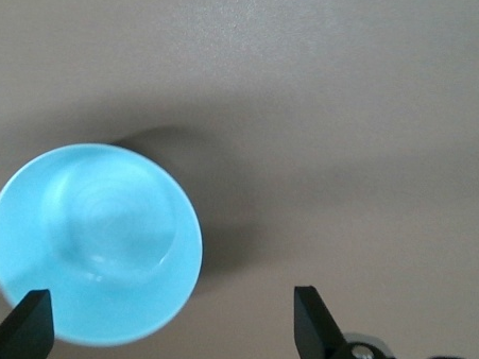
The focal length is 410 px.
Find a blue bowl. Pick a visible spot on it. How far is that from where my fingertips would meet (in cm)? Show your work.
Where the fingertips would meet: pixel (174, 298), depth ~ 16.4 cm
Blue bowl: pixel (93, 226), depth ~ 28.0 cm
Ahead = object depth - fingertip depth = 28.0 - 16.4 = 11.6 cm
Right of the fingertips ~ -6.2 cm
Down from the fingertips ~ -0.7 cm
Distance = sqrt(ahead**2 + right**2 + down**2) = sqrt(11.6**2 + (-6.2)**2 + (-0.7)**2) = 13.2 cm
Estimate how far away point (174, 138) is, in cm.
26.8
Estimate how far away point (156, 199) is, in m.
0.28
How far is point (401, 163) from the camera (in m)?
0.27
